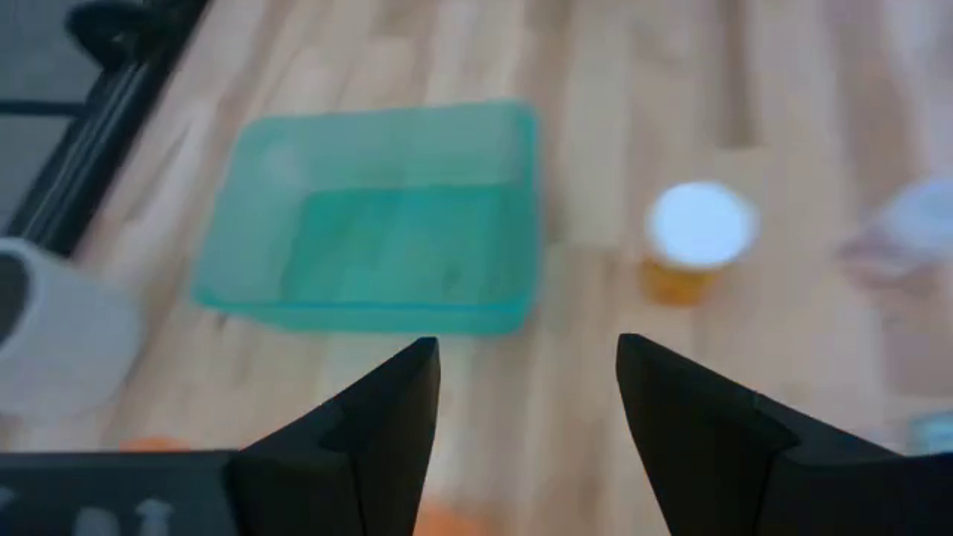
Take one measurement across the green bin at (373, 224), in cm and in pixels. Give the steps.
True size ≈ 19.8 cm
Edge pixels: (215, 218), (539, 218)
Apparent size = 539 − 215 = 324 px
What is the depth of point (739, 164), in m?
0.311
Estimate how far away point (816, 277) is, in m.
0.274
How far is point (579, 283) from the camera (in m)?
0.295
